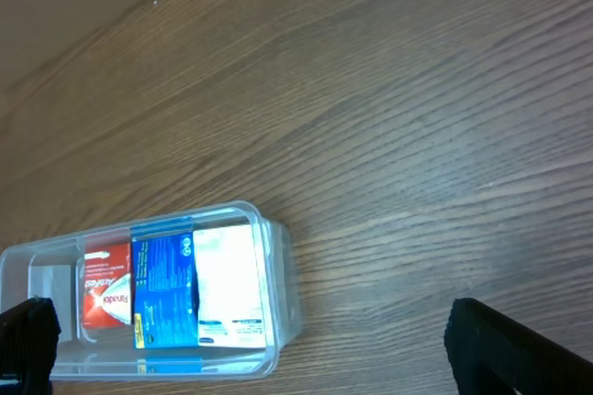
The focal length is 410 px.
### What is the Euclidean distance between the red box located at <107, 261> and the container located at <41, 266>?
7.7 cm

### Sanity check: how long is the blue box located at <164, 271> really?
11.0 cm

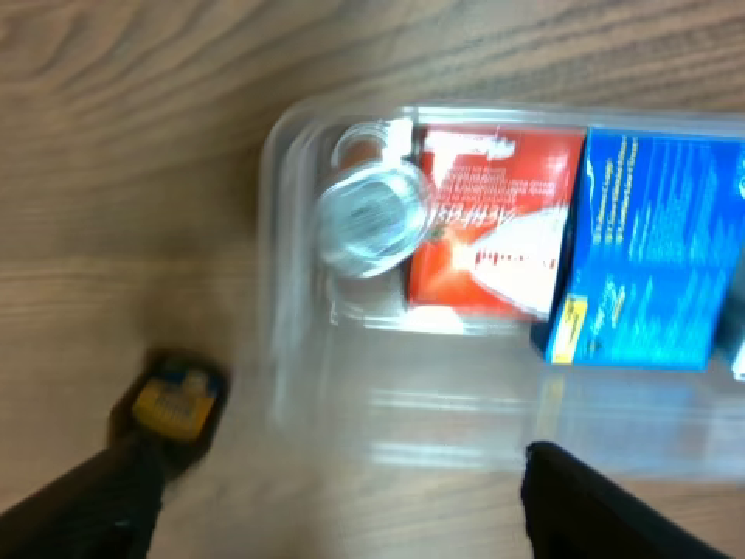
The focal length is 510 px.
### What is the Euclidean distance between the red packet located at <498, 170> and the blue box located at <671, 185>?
7.6 cm

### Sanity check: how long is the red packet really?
8.6 cm

